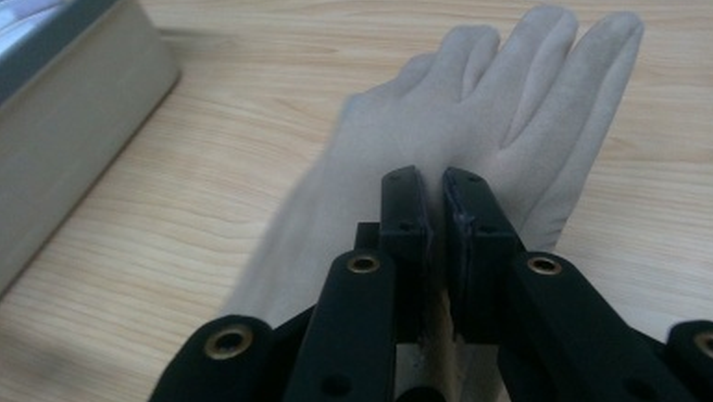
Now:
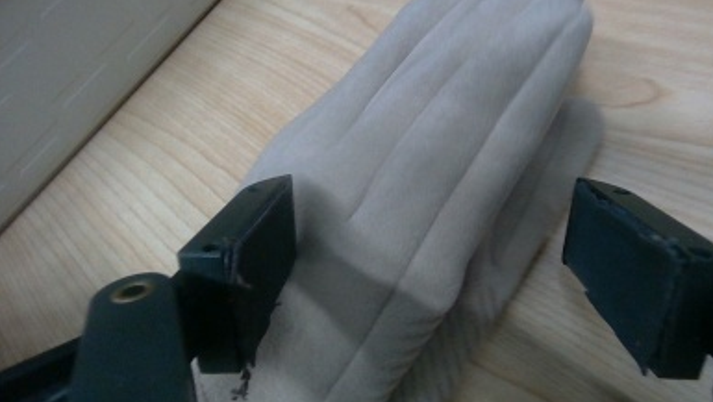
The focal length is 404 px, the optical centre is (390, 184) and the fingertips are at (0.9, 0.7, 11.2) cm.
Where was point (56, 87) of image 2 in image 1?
[41, 183]
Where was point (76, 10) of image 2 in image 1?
[62, 121]
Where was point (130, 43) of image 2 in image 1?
[97, 142]
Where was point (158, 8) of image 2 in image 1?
[118, 113]
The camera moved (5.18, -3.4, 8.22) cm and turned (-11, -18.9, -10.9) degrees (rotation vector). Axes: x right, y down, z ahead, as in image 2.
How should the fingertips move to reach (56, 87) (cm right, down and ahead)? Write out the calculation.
Same point in image 1: (41, 183)
Lens distortion: small
With the camera's turn undone = (41, 183) rotated by (11, 18.9, 10.9) degrees = (232, 67)
Parallax in x = 232 − 56 = 176 px
Pixels from centre = 232 − 390 = -158 px
Depth = (focal length × move right − pixels from centre × move ahead) ÷ parallax = (404 × 5.18 − (-158) × 8.22) ÷ 176 = (2092.72 − (-1298.76)) ÷ 176 = 3391.48 ÷ 176 = 19.3 cm
Right of the camera ≈ -16.1 cm
Down from the camera ≈ -4.7 cm
From the fingertips = (right, down, depth) − fingertips = (-16.1, -4.7, 19.3) − (0.9, 0.7, 11.2) = (-17.0, -5.4, 8.1) cm
Is that point where the fingertips would close? no
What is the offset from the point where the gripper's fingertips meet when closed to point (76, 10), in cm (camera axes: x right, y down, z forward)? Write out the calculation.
Same point in image 1: (62, 121)
Lens distortion: small
With the camera's turn undone = (62, 121) rotated by (11, 18.9, 10.9) degrees = (251, 14)
Parallax in x = 251 − 76 = 175 px
Pixels from centre = 251 − 390 = -139 px
Depth = (focal length × move right − pixels from centre × move ahead) ÷ parallax = (404 × 5.18 − (-139) × 8.22) ÷ 175 = (2092.72 − (-1142.58)) ÷ 175 = 3235.3 ÷ 175 = 18.5 cm
Right of the camera ≈ -14.5 cm
Down from the camera ≈ -8.1 cm
From the fingertips = (right, down, depth) − fingertips = (-14.5, -8.1, 18.5) − (0.9, 0.7, 11.2) = (-15.4, -8.8, 7.3) cm
Is that point where the fingertips would close? no
